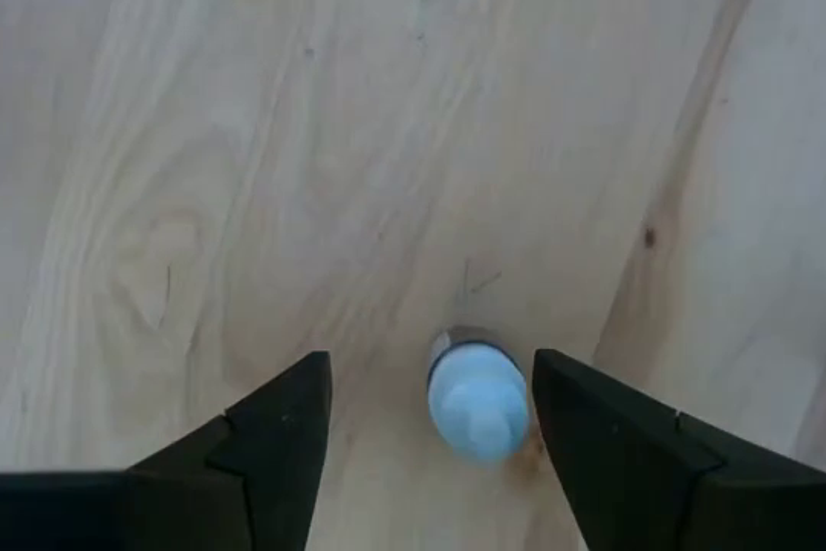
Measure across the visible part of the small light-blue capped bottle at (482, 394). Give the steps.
Real size ~ 1.7 cm
Opposite edges: (427, 394), (526, 394)
Apparent size = 526 - 427 = 99 px
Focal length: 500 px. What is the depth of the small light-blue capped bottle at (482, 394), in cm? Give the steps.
Depth = focal length * real size / apparent size = 500 * 1.7 / 99 = 8.6 cm
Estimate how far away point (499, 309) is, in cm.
11.9
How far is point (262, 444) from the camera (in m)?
0.065
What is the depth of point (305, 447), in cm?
8.2
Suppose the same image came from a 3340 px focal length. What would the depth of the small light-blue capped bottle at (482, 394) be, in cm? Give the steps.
Depth = focal length * real size / apparent size = 3340 * 1.7 / 99 = 57.4 cm
